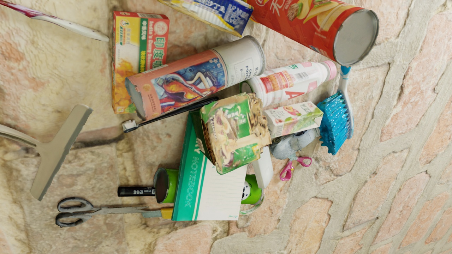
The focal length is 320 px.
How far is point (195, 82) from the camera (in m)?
0.47
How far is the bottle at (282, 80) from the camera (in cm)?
62.1
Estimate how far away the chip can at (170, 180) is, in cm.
68.7
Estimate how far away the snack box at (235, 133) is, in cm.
56.9
